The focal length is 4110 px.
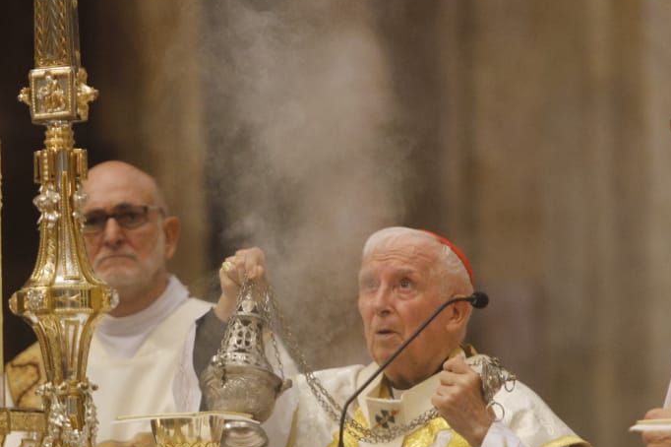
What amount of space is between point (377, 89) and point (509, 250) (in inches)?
23.9

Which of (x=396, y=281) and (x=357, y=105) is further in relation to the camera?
(x=357, y=105)

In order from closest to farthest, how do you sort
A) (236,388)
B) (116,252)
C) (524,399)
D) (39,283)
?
(39,283) < (236,388) < (524,399) < (116,252)

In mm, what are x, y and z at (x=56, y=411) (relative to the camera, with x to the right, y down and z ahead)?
(-309, 207, 4555)

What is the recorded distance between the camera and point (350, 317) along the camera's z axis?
36.1 feet

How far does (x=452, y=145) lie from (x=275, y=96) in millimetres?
533

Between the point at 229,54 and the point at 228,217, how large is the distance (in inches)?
19.0

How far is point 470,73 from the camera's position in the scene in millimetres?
11470

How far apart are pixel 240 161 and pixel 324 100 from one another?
0.30 m

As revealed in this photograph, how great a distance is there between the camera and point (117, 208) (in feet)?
34.7

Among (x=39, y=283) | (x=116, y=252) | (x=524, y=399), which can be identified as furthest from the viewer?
(x=116, y=252)

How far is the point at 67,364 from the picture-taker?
15.0 feet

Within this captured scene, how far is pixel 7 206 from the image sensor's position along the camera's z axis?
468 inches

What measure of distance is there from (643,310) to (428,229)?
631 mm

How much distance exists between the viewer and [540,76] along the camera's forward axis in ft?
37.7

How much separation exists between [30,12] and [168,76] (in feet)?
1.62

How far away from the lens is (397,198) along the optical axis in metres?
11.4

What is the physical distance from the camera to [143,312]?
1097 cm

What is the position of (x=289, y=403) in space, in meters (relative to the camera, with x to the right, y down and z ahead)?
(-0.09, 0.34, 7.71)

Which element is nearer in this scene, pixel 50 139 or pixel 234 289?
pixel 50 139

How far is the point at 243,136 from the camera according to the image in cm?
1153

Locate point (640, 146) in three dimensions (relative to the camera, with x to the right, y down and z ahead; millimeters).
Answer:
(847, -214, 11396)
